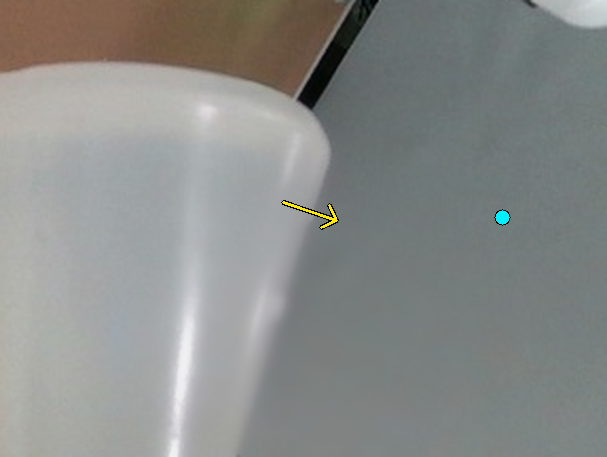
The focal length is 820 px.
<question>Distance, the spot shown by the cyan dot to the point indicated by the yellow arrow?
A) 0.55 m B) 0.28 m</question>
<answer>B</answer>
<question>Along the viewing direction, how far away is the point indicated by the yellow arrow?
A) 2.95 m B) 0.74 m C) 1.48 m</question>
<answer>C</answer>
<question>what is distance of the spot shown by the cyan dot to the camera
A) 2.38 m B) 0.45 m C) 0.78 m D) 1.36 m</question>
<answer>D</answer>
